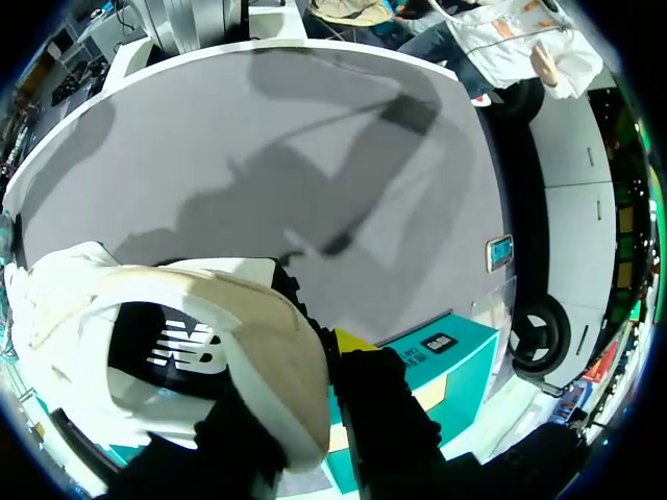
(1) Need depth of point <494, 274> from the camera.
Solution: 485 millimetres
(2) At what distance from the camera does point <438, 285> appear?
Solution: 414 millimetres
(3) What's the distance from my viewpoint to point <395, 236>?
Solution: 377 millimetres
